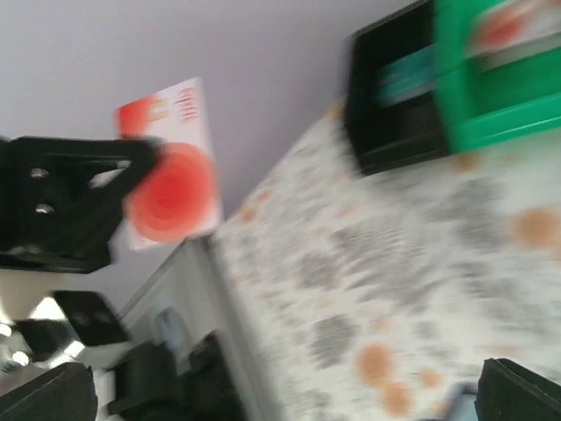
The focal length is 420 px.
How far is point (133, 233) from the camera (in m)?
0.217
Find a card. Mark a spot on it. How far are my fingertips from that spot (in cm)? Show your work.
Where the fingertips would meet: at (289, 383), depth ≈ 9.5 cm
Card: at (172, 205), depth ≈ 21.3 cm
Forward = object depth - fingertip depth = 21.3 - 9.5 = 11.8 cm
Right of the fingertips ≈ -5.8 cm
Down from the fingertips ≈ -4.9 cm
Straight-line distance = √(forward² + right² + down²) = √(11.8² + (-5.8)² + (-4.9)²) = 14.0 cm
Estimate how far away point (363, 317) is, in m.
0.441
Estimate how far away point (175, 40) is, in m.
0.527
